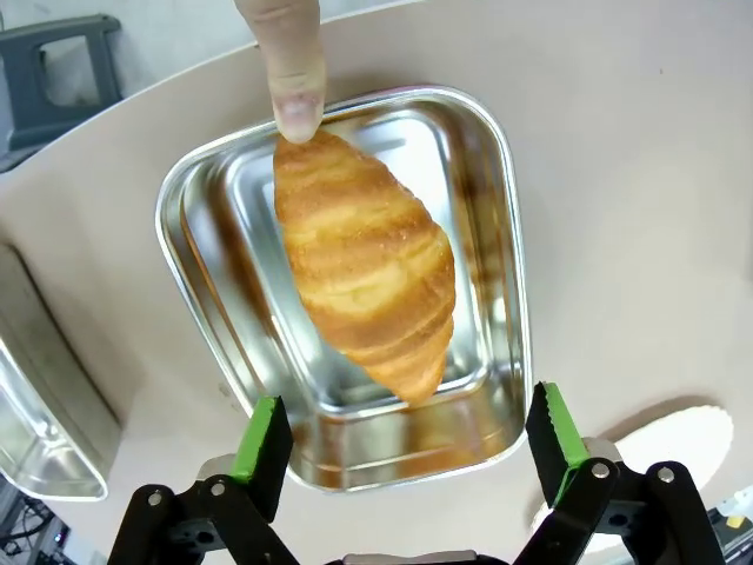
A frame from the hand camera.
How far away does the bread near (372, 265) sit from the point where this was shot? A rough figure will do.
16 centimeters.

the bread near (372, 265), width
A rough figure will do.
6 centimeters.

